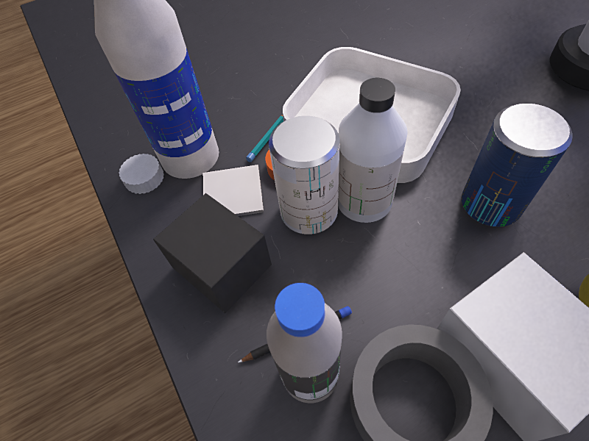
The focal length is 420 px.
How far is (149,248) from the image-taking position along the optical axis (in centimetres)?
47.9

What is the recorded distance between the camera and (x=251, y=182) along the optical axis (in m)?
0.51

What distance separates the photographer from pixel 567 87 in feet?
1.88

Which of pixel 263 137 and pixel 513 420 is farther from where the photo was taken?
pixel 263 137

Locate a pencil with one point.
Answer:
[263,140]

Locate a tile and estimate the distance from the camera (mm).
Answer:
(235, 189), 510 mm

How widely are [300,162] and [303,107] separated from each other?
234mm

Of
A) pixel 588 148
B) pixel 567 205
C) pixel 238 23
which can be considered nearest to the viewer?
pixel 567 205

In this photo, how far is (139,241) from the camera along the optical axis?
48.5 centimetres

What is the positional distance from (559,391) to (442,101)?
0.39 m

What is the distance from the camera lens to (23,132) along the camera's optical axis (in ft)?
5.50

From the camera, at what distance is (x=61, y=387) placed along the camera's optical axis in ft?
3.68

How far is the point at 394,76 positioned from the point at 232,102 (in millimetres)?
231

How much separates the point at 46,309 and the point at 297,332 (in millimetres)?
1256

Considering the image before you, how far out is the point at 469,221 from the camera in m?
0.47

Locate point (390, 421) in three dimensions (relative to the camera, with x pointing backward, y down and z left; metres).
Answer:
(-0.366, 0.174, -0.083)

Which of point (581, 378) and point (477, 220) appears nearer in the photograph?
point (581, 378)

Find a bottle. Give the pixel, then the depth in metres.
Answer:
[370, 153], 0.383 metres

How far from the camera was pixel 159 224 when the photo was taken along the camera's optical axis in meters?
0.50

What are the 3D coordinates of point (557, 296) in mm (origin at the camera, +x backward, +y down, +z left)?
(-338, 61, -210)
